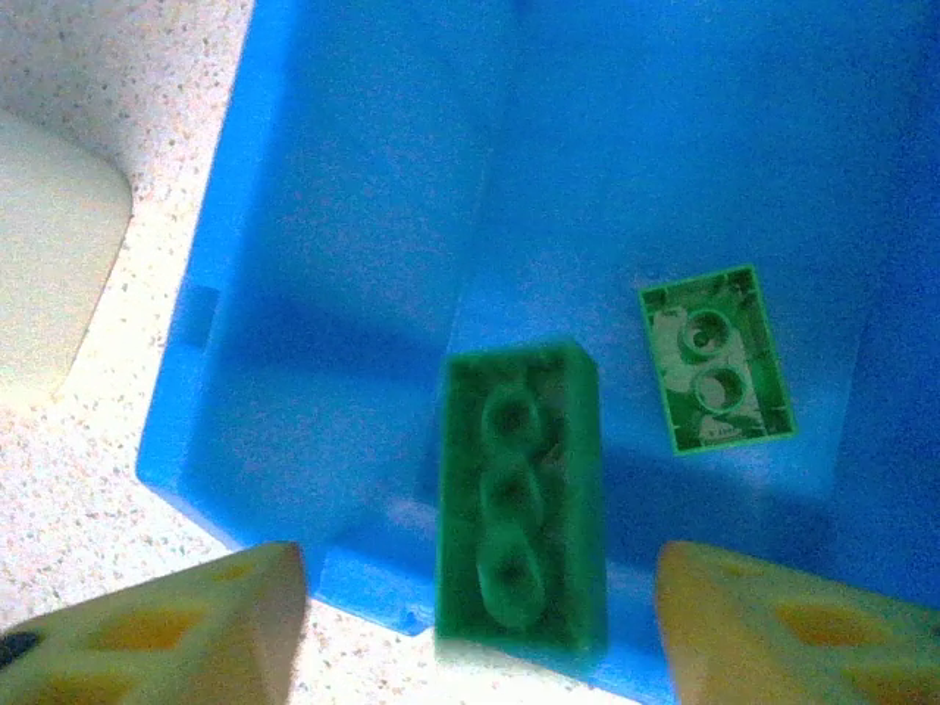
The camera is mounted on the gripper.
Input: If a sideways scanning beam hits the blurred long green brick at pixel 522,501 after the smaller green brick at pixel 716,360, is it travelling toward the left or right?
Output: Left.
Input: If the robot visits the smaller green brick at pixel 716,360 first and then the blurred long green brick at pixel 522,501, which way does it travel between them, left or right?
Output: Left.
Input: If the arm drove the camera straight at either of the blurred long green brick at pixel 522,501 or the smaller green brick at pixel 716,360 at the same speed, which would leave more time to stop before impact?
Output: The smaller green brick.
